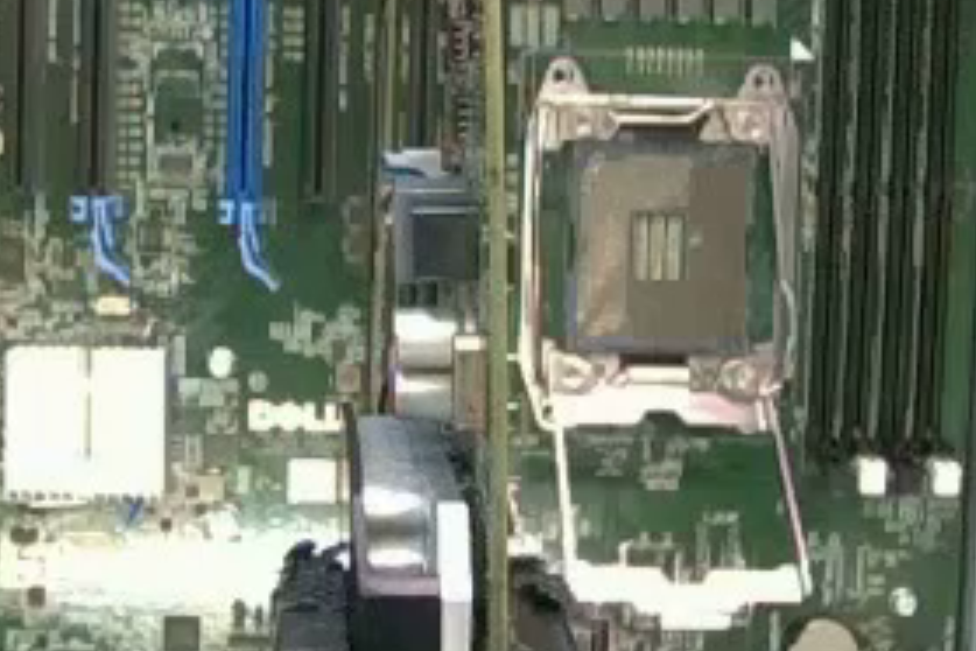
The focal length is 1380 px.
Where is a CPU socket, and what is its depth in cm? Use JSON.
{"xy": [659, 194], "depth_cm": 38.1}
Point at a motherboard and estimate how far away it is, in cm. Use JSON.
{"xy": [169, 229], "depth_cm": 38.3}
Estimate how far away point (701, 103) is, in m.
0.380
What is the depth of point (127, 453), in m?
0.385
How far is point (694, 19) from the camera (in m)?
0.380
